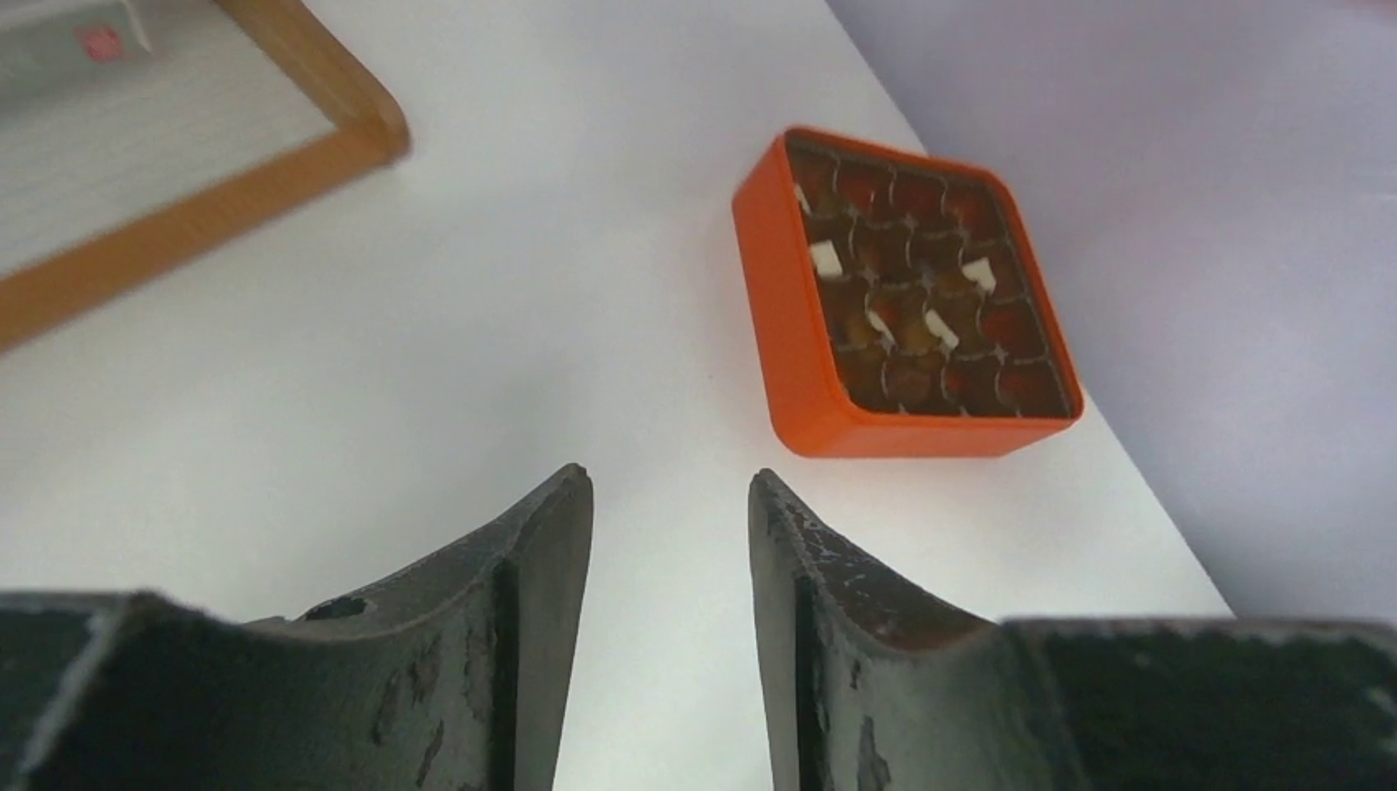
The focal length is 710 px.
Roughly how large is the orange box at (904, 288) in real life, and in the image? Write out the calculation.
True span ≈ 19.1 cm
Edge pixels: (879, 147), (935, 455)
Apparent span = √((935 − 879)² + (455 − 147)²) = 313 px
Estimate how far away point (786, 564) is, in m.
0.103
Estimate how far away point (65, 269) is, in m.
0.259
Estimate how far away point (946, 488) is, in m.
0.422
